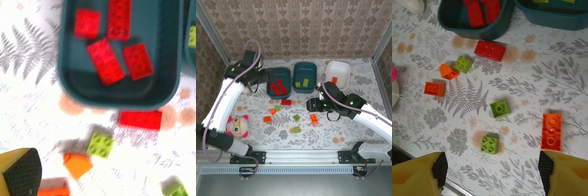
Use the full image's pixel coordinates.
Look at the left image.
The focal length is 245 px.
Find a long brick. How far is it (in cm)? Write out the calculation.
Pixel: (140, 119)
Opposite edges: (117, 117), (161, 120)
Size in the image = sqrt((161 - 117)^2 + (120 - 117)^2) = 44 px
True size ≈ 6.7 cm
Distance from the camera = focal length * true size / size in the image = 245 * 6.7 / 44 = 37.3 cm
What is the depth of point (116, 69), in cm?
35.9
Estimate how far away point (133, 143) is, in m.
0.376
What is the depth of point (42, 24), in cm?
36.0
